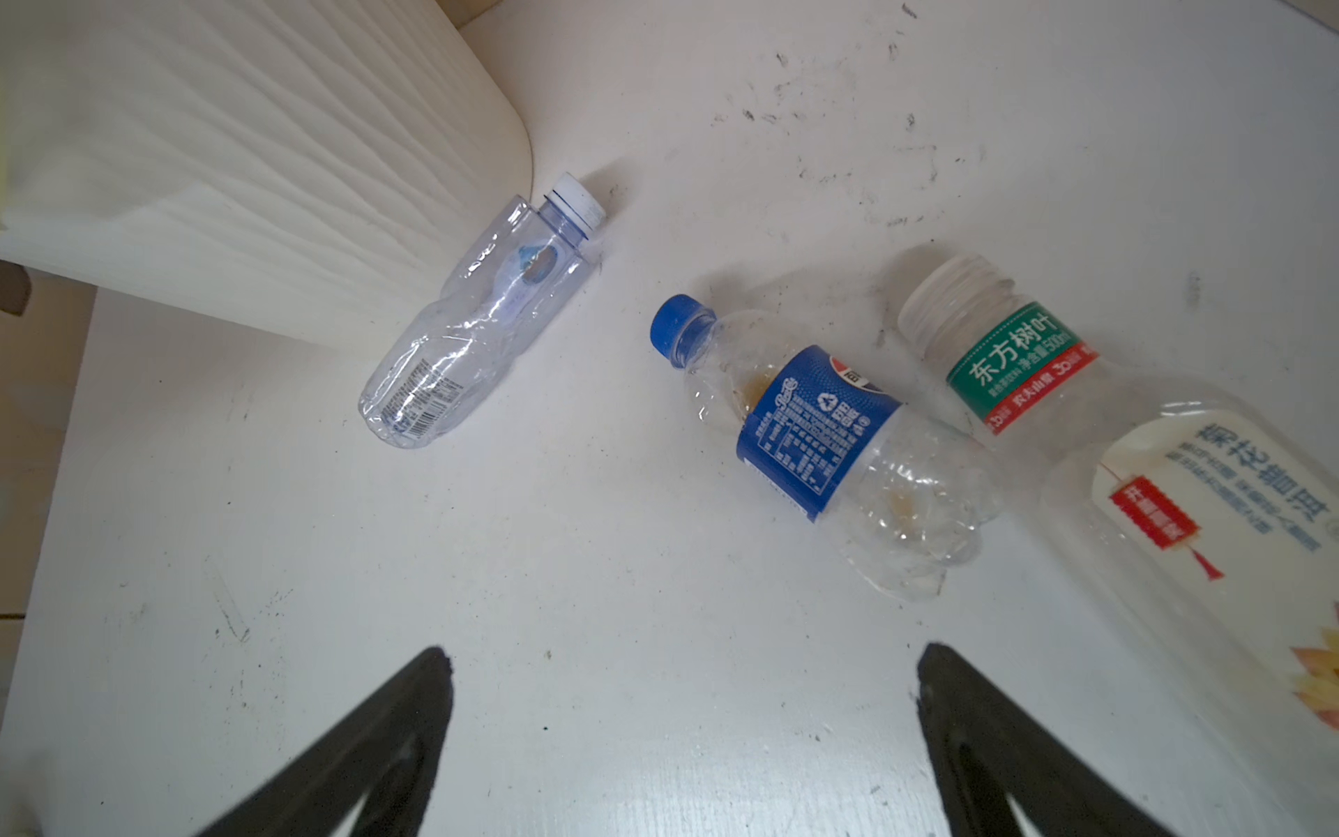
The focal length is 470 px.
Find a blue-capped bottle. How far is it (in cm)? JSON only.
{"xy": [881, 472], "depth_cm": 16.4}
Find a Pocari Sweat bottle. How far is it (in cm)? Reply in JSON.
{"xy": [523, 268], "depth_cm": 26.4}
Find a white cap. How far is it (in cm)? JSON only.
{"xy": [569, 196], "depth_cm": 26.6}
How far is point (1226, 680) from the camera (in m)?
0.139
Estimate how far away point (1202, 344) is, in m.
0.187
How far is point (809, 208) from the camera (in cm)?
26.1
